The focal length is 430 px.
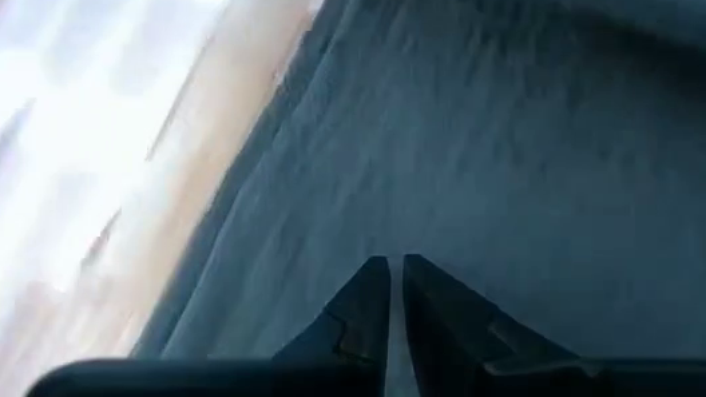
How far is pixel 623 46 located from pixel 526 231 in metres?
0.061

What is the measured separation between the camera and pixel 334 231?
11.8 centimetres

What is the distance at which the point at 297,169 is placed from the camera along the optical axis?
0.415 feet

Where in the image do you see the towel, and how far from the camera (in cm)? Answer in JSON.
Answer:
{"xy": [531, 159], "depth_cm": 11.5}

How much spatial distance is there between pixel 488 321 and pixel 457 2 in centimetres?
10.4

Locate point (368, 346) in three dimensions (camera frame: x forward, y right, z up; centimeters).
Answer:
(6.2, 0.2, -2.1)

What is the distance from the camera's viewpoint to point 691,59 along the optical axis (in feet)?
0.376

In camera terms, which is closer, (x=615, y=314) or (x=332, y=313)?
(x=332, y=313)

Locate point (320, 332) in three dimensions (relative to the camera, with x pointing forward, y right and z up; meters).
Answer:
(0.066, -0.005, -0.021)

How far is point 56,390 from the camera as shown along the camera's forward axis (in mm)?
34

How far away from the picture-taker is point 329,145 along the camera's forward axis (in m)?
0.127

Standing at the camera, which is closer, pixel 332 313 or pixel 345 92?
pixel 332 313

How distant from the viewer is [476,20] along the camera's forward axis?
0.132 m

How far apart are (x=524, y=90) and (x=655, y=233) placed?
5.0 centimetres

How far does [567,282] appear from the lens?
0.105 m

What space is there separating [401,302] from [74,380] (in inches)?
3.15

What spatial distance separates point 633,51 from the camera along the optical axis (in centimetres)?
11.9

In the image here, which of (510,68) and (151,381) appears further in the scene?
(510,68)
